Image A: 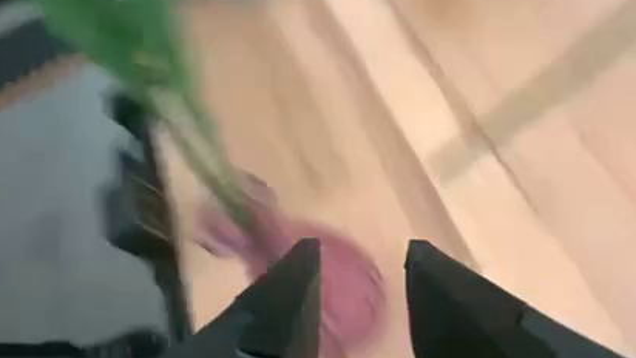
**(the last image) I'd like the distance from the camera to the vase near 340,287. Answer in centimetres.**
~30.1 cm.

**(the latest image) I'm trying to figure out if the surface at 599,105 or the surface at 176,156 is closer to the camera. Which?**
The surface at 599,105.

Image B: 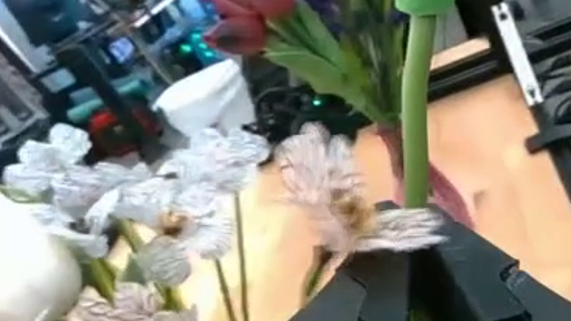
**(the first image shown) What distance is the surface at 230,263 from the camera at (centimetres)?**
~35.0 cm.

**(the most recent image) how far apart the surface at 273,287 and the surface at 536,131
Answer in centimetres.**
~37.9 cm.

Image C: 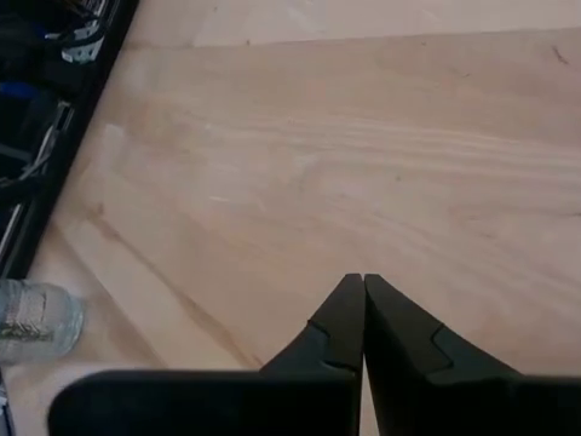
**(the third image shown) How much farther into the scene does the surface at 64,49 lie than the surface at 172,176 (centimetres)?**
~16.2 cm.

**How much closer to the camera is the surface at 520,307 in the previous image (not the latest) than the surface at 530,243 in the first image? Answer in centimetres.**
23.3 cm.

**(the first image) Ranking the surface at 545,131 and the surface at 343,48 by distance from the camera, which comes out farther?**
The surface at 343,48.

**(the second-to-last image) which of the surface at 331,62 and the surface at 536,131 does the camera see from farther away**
The surface at 536,131.

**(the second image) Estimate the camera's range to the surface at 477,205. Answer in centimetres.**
~54.1 cm.

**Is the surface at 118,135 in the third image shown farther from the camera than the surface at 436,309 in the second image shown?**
Yep.

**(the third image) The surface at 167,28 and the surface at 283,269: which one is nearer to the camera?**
The surface at 283,269.

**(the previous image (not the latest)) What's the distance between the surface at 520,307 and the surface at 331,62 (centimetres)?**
~35.5 cm.

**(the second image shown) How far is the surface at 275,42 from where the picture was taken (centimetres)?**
~38.7 cm.

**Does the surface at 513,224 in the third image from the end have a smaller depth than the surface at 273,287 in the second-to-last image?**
Yep.

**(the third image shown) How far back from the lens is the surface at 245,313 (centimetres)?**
~22.9 cm.

